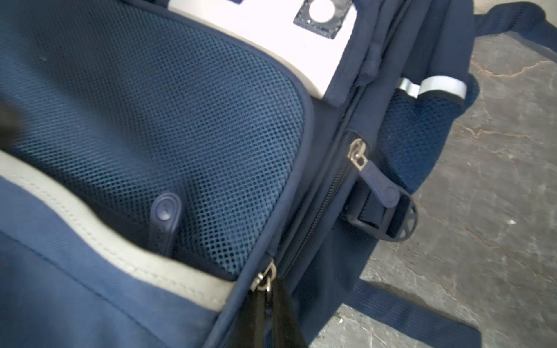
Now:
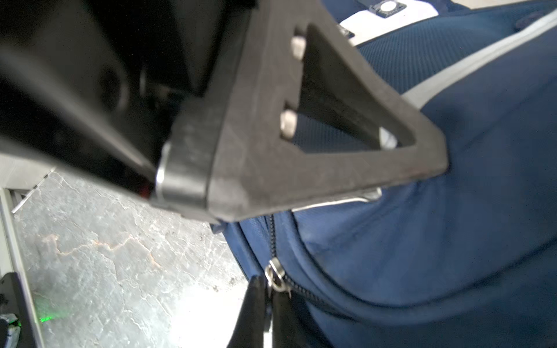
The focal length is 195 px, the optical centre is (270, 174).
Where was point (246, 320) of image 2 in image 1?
on the gripper
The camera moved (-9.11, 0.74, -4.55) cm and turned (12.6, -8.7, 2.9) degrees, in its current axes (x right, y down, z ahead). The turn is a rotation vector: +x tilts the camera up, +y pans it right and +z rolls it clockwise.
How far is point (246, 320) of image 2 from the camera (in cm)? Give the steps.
Match in image 1: it moves with the camera, so can't triangulate
Depth by eye ~ 6.7 cm
